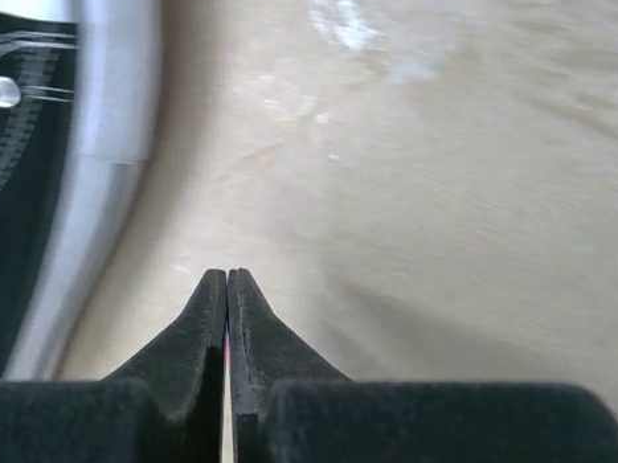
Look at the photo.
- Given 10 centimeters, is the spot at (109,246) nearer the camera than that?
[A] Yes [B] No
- B
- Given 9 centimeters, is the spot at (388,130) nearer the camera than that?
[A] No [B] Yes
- A
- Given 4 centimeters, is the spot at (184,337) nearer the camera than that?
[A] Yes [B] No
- B
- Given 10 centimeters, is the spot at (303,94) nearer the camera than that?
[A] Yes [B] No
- B
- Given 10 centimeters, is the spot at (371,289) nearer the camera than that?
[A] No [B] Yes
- A
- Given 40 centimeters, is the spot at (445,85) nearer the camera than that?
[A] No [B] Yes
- B
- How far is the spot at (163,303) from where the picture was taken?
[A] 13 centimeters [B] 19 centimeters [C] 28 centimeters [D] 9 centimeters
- B
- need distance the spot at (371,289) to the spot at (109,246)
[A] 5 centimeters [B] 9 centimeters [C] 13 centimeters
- B
